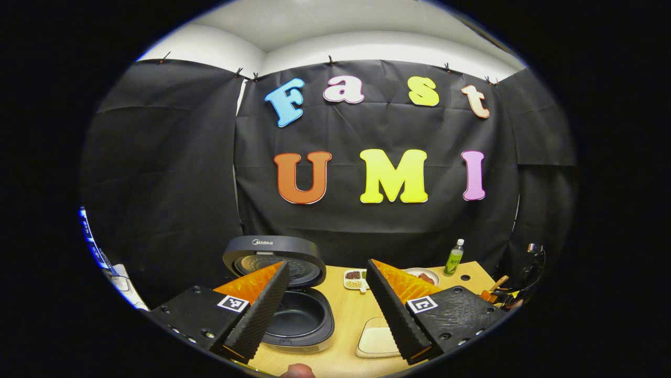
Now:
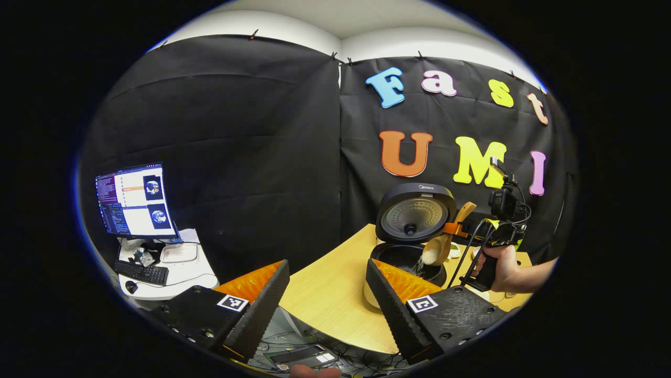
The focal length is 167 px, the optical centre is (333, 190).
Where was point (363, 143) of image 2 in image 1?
[258, 170]
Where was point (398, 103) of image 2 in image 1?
[295, 120]
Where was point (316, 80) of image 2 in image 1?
[213, 103]
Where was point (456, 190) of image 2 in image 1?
[366, 213]
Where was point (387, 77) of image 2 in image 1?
[287, 91]
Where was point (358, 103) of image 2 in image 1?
[254, 125]
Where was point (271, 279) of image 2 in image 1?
on the gripper
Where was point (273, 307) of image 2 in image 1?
on the gripper
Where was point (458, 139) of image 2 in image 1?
[363, 154]
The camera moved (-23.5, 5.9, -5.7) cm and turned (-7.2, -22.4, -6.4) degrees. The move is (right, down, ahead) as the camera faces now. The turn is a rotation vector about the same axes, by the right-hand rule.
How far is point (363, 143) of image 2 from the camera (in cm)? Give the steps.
Match in image 1: (258, 170)
Lens distortion: too large to triangulate
Estimated depth ≈ 101.6 cm
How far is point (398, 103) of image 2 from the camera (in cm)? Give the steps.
Match in image 1: (295, 120)
Lens distortion: too large to triangulate
Estimated depth ≈ 85.4 cm
